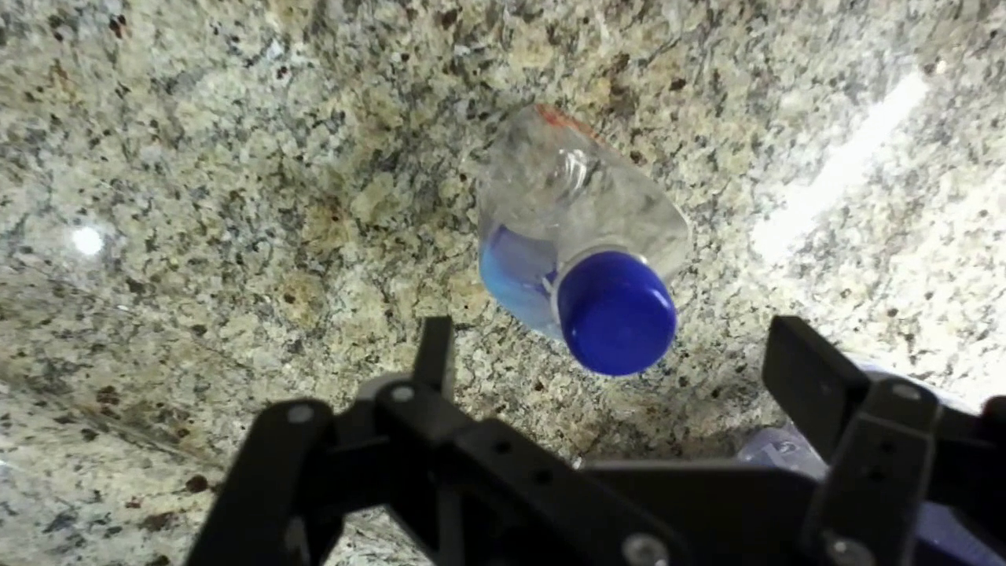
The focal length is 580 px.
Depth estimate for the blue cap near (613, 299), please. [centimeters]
14.5
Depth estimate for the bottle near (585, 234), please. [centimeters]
17.7
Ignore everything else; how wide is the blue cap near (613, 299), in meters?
0.029
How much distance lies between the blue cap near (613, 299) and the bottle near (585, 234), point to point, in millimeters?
38
